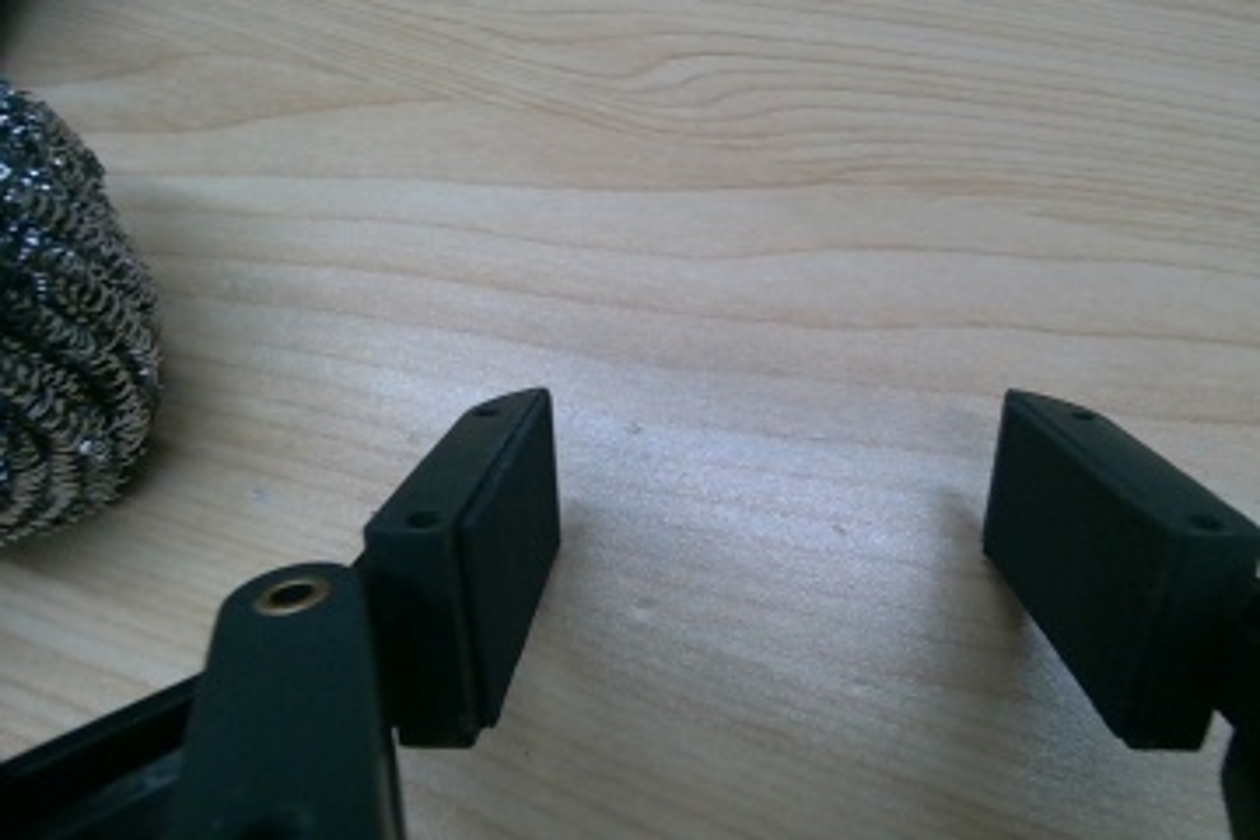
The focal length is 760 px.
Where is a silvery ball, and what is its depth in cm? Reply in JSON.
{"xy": [50, 316], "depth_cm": 9.2}
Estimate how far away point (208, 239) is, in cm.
13.3
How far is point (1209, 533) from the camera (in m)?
0.062
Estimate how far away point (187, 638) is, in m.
0.100
